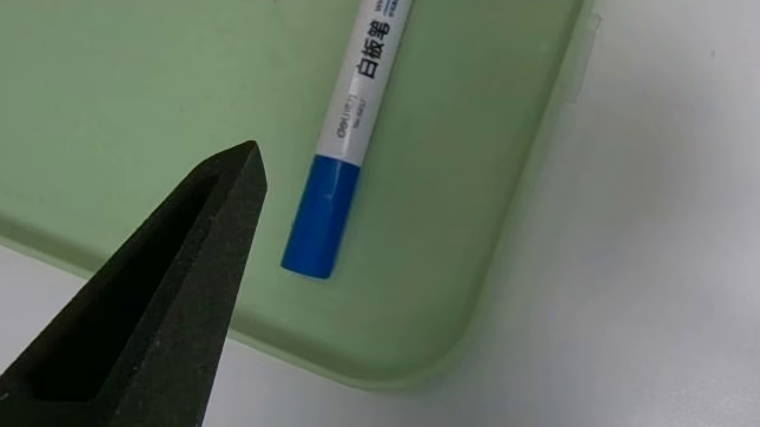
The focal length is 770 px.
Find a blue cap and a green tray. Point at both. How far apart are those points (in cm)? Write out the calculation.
Blue cap: pixel (311, 248), depth ≈ 24.5 cm
Green tray: pixel (24, 30), depth ≈ 28.1 cm
Offset across the image ≈ 13.9 cm
Depth offset = 28.1 - 24.5 = 3.6 cm
Total distance = √(offset across the image² + depth offset²) = √(13.9² + 3.6²) = 14.4 cm
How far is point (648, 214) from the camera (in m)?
0.248
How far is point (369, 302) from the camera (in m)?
0.254
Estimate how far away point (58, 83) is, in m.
0.277
